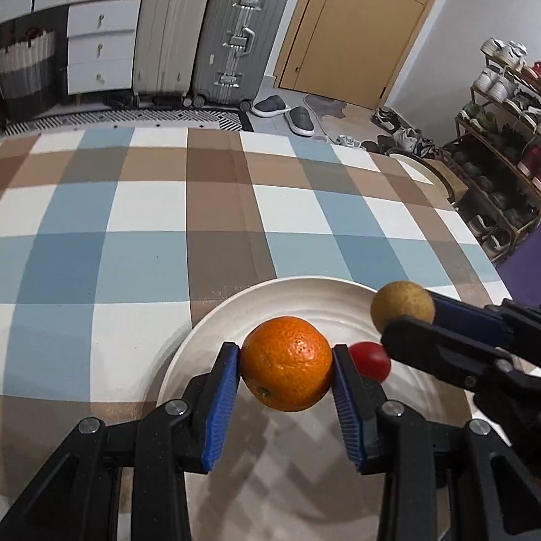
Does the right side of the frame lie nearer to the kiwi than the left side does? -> yes
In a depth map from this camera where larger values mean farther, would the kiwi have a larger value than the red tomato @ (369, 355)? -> no
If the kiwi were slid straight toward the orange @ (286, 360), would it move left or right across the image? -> left
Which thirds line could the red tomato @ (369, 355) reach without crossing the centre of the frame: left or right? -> right
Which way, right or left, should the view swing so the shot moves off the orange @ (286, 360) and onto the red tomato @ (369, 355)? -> right
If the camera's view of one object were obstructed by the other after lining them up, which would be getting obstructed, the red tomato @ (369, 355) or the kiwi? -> the red tomato
